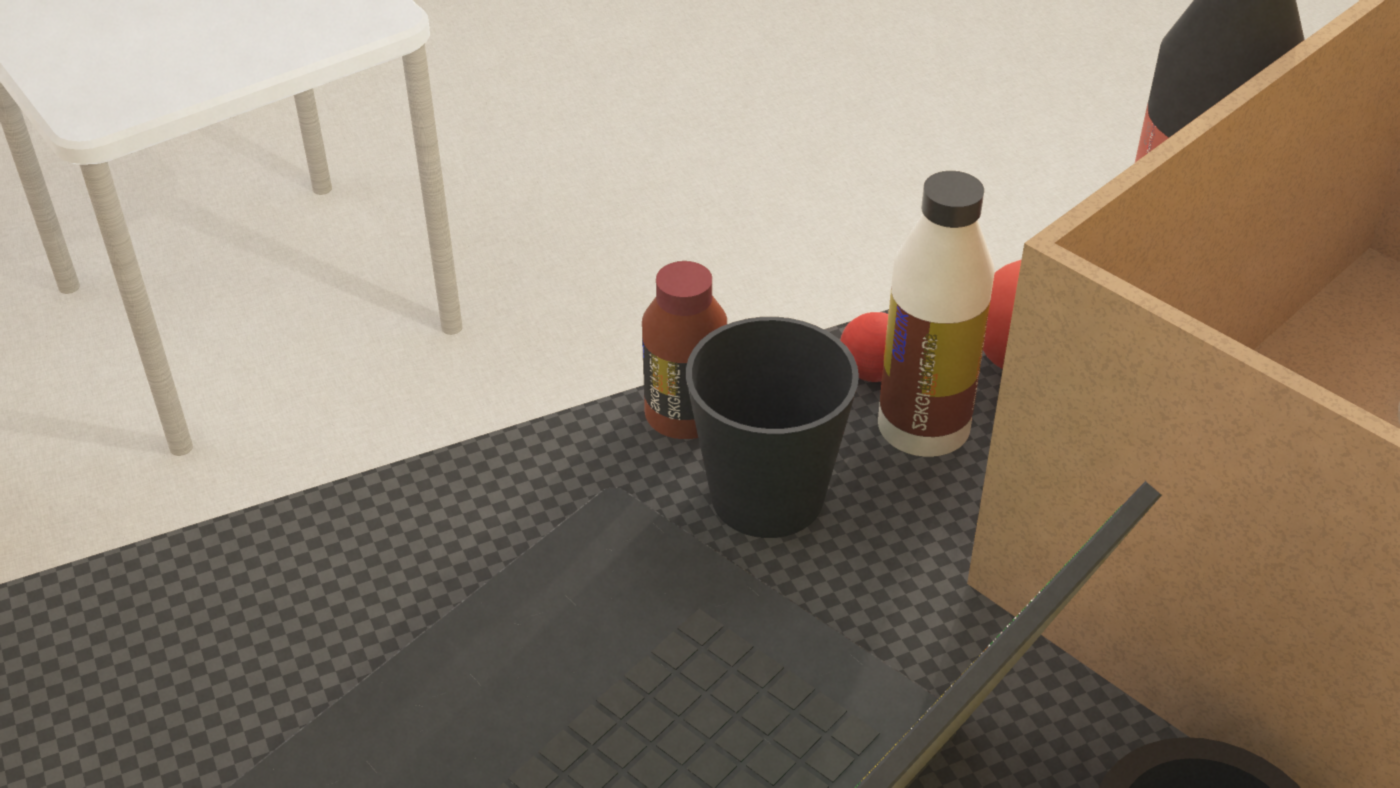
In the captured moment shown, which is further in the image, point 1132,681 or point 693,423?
point 693,423

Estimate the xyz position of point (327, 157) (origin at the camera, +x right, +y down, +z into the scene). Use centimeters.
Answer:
(-55.6, -35.3, 247.7)

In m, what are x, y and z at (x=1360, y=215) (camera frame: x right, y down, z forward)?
(0.394, -0.107, 0.990)

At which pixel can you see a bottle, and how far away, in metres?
[675, 342], 0.875 metres

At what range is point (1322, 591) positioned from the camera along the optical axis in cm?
67.0

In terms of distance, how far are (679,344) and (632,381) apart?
4.090ft

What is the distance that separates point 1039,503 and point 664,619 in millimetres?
190

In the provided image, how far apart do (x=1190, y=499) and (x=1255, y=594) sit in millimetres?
48

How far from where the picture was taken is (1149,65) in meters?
2.65

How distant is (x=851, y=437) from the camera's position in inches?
36.29

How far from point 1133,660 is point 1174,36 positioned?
321 mm

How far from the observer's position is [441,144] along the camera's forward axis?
8.204ft

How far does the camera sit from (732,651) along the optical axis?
31.41 inches

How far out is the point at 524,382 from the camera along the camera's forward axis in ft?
6.95

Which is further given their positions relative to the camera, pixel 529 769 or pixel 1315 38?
pixel 1315 38

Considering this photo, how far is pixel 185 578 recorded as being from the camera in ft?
2.79

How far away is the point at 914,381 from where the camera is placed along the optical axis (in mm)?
876

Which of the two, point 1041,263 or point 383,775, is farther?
point 383,775
